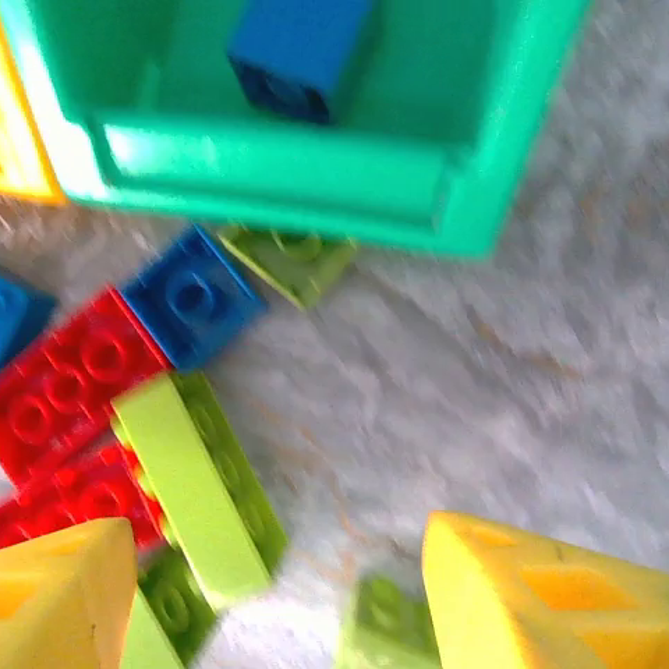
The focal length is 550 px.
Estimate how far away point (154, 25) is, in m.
0.173
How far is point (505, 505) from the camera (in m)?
0.164
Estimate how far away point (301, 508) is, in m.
0.175
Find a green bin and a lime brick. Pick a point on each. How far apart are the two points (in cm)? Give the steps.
Green bin: pixel (272, 176), depth ≈ 14.0 cm
Lime brick: pixel (198, 487), depth ≈ 14.9 cm
Gap across the image ≈ 8.5 cm
Depth gap = 14.9 - 14.0 = 0.9 cm
Total distance = √(gap across the image² + depth gap²) = √(8.5² + 0.9²) = 8.5 cm
